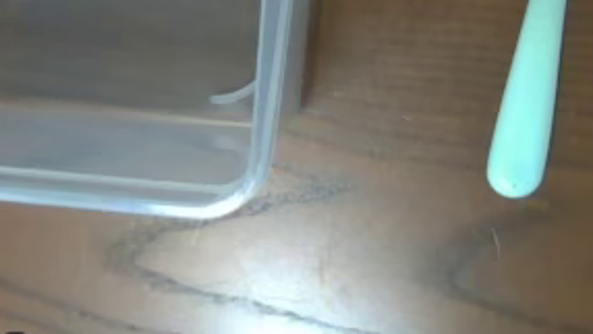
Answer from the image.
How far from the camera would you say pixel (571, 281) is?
Somewhere near 0.266 metres.
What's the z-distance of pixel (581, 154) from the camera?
It's roughly 0.255 metres from the lens.
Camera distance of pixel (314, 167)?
Looks like 0.279 metres.
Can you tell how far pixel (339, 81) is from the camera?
Looks like 0.270 metres.
